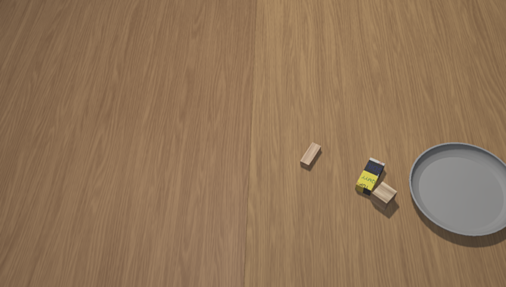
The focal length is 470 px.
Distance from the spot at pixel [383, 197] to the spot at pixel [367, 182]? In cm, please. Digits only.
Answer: 4
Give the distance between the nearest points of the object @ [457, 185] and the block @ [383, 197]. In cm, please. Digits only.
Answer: 3
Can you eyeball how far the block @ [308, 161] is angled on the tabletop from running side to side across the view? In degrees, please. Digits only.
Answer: 57
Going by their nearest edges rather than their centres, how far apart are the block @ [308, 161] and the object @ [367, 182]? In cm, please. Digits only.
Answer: 10
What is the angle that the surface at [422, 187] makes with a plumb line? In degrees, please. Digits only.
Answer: 90
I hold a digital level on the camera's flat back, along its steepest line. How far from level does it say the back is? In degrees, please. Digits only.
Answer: 34
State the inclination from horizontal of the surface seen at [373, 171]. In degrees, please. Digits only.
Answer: 0
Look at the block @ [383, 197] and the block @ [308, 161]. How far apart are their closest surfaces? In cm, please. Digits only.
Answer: 13
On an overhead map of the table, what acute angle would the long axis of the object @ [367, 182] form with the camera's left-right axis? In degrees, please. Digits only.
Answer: 59
